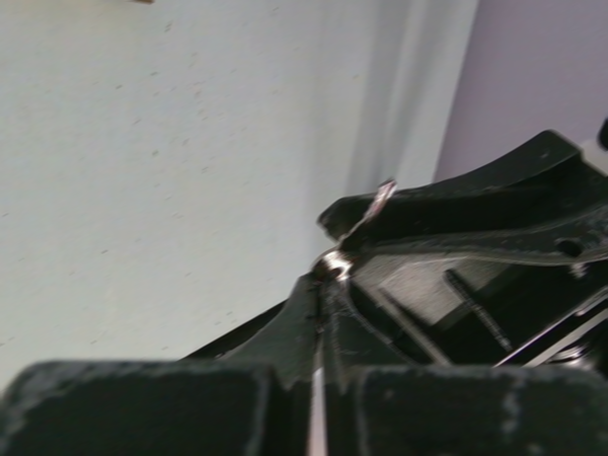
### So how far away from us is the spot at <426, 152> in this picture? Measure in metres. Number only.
0.671

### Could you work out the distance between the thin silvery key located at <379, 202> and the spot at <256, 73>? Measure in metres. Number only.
0.181

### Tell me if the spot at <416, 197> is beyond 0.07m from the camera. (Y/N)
Y

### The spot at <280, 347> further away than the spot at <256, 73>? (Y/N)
N

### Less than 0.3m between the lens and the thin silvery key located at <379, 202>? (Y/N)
Y

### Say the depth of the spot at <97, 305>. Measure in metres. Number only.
0.242

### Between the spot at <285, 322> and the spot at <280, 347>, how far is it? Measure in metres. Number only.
0.014

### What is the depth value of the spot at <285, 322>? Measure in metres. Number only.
0.099

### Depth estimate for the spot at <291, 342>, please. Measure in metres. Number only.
0.088

